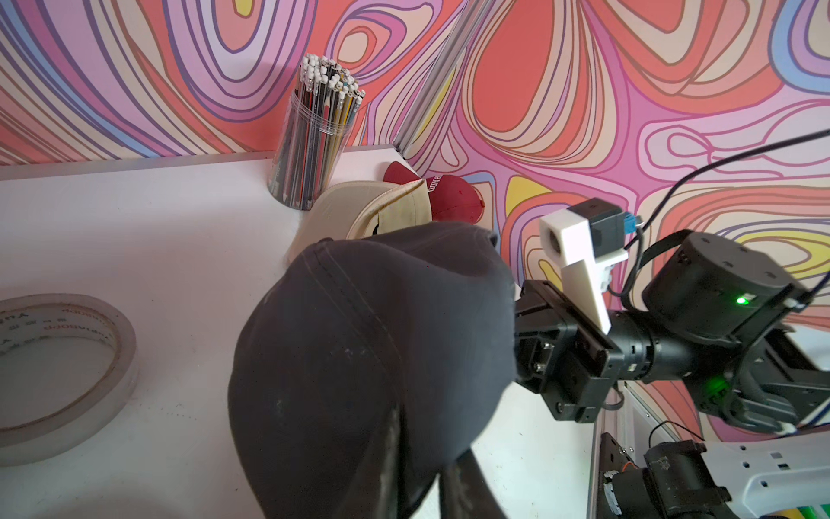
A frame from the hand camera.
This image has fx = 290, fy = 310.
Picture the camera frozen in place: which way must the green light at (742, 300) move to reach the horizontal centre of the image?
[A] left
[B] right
[A]
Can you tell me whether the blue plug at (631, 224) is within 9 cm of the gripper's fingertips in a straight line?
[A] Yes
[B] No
[B]
